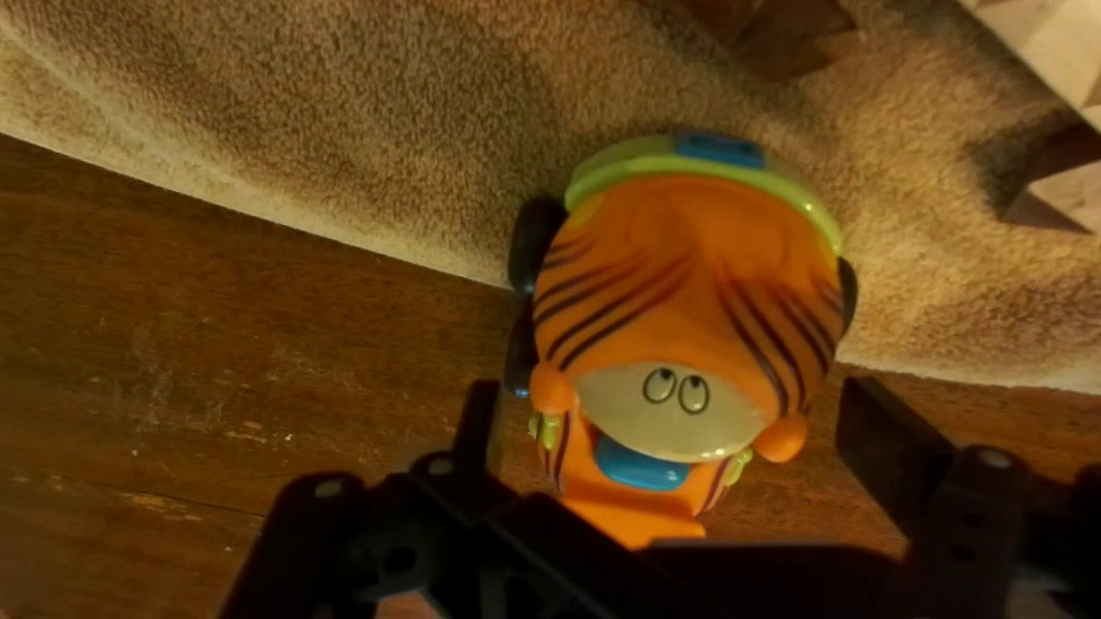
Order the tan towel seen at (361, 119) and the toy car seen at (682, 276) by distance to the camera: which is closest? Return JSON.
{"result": "toy car"}

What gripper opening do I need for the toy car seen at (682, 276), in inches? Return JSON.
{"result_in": 3.9}

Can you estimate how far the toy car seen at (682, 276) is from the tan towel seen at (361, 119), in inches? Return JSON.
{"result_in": 4.2}

